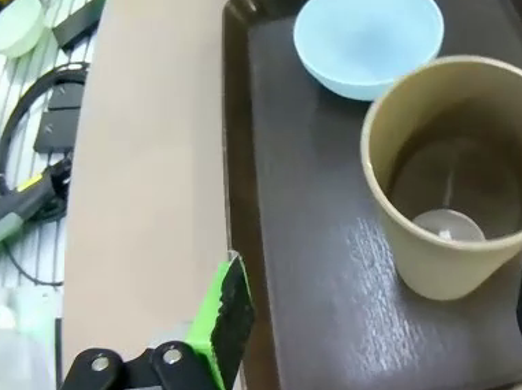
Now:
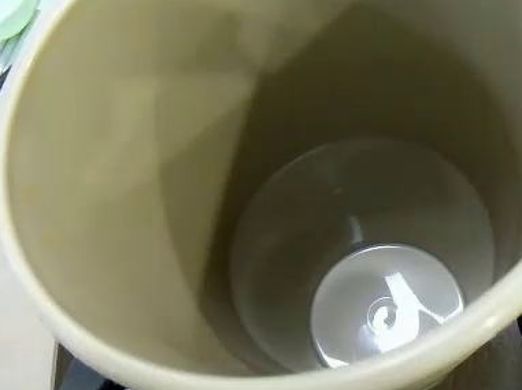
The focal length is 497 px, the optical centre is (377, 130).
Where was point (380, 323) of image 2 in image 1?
hidden
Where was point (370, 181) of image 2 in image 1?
[446, 170]
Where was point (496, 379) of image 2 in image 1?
[514, 278]
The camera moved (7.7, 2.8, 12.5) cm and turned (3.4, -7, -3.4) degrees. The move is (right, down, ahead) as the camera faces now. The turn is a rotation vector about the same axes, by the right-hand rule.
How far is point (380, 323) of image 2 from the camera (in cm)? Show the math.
Same point in image 1: hidden, so can't triangulate
Estimated depth ≈ 15.3 cm
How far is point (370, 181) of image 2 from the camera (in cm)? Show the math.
Same point in image 1: (446, 170)
Lens distortion: small
Without the rotation = (446, 170) rotated by (-3.4, 7, 3.4) degrees = (506, 207)
Shift in x = 506 - 370 = 136 px
Pixels from centre = 506 - 377 = 129 px
Depth = (focal length × move right - pixels from centre × move ahead) / shift = (497 × 7.7 - 129 × 12.5) / 136 = (3826.9 - 1612.5) / 136 = 2214.4 / 136 = 16.3 cm
